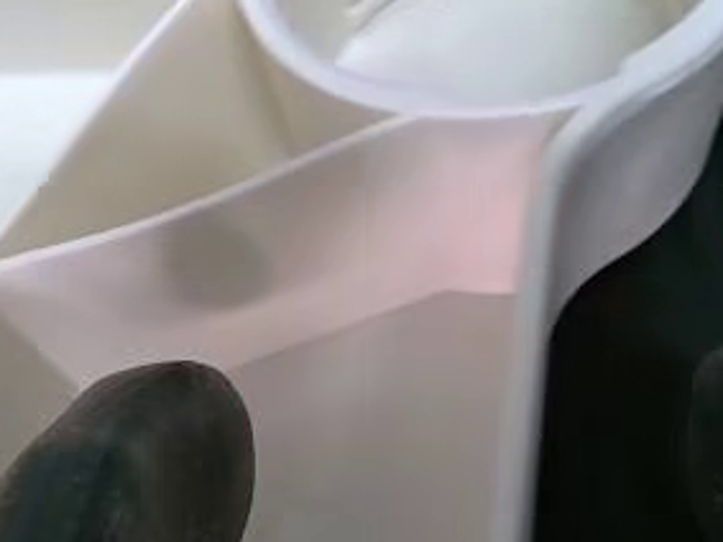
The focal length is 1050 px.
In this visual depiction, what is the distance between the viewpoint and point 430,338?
13.1cm

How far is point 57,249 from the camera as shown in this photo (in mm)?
111

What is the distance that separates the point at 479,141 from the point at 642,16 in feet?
0.177

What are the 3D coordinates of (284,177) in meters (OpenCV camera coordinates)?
(-0.008, -0.010, 0.109)

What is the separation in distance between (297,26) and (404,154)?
0.132ft

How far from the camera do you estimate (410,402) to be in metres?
0.127

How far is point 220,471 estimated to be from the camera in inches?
3.57

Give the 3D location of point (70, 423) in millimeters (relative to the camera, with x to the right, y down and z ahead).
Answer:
(-24, 13, 85)

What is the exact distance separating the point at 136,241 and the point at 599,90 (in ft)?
0.166

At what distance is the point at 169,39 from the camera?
0.129 m

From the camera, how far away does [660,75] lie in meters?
0.105

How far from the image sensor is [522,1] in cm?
15.4

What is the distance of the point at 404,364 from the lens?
13.1 cm

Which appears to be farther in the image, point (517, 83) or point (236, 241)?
point (517, 83)

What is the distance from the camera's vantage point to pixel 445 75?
15.1 cm

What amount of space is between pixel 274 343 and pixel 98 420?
0.056 meters

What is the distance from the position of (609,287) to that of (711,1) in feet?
0.138

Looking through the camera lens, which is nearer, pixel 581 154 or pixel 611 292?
pixel 581 154

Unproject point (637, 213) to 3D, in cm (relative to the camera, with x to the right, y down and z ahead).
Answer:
(3.4, -0.7, 12.8)

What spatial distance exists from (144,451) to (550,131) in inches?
2.07
